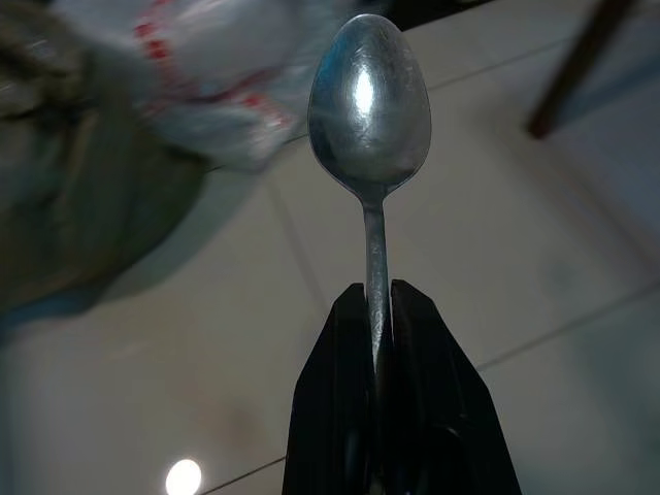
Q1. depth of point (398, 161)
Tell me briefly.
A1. Approximately 5.0 in.

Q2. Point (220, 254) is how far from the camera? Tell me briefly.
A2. 33.5 in, roughly.

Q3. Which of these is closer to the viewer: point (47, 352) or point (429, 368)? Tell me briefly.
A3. Closer: point (429, 368)

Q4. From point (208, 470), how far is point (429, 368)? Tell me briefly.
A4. approx 28.3 in

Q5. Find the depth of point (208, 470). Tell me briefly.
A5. Looks like 26.3 in.

